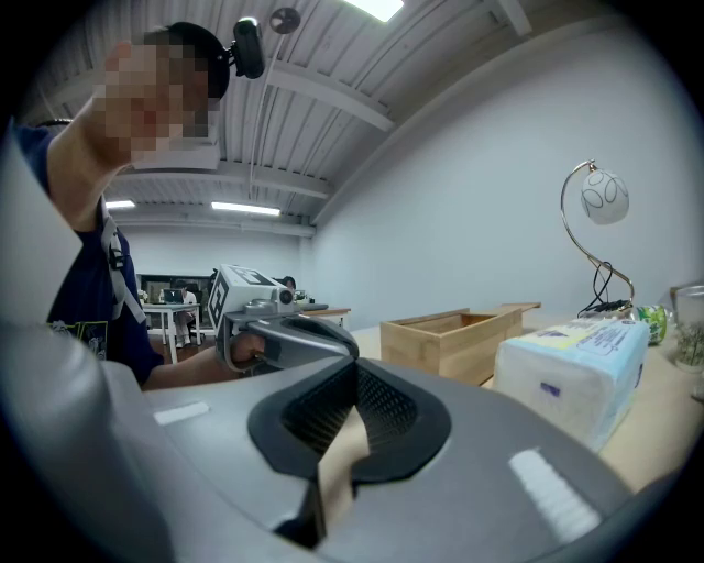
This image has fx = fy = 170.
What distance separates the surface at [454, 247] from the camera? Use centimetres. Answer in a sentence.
From the lens, the surface at [454, 247] is about 118.6 centimetres away.
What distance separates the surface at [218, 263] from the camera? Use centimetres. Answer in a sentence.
In this image, the depth of the surface at [218, 263] is roughly 328.8 centimetres.
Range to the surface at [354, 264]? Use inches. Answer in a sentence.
In this image, the depth of the surface at [354, 264] is roughly 93.7 inches.
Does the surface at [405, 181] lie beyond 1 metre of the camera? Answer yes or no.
yes
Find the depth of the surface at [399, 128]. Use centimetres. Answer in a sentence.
The surface at [399, 128] appears at a camera distance of 142.6 centimetres.
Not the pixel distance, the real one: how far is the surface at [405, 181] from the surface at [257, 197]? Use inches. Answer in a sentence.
The actual distance between the surface at [405, 181] and the surface at [257, 197] is close to 125.0 inches.
